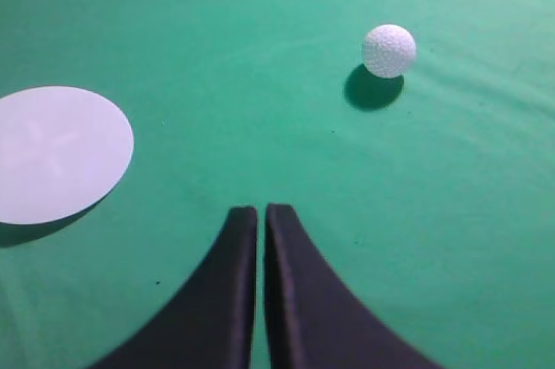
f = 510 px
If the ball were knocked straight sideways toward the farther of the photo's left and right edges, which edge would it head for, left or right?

left

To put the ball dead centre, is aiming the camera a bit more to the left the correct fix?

no

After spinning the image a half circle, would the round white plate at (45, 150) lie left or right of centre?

right

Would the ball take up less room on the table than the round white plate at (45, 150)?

yes

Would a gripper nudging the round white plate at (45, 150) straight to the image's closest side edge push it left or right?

left

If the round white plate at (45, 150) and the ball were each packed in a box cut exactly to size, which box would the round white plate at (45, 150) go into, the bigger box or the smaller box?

the bigger box

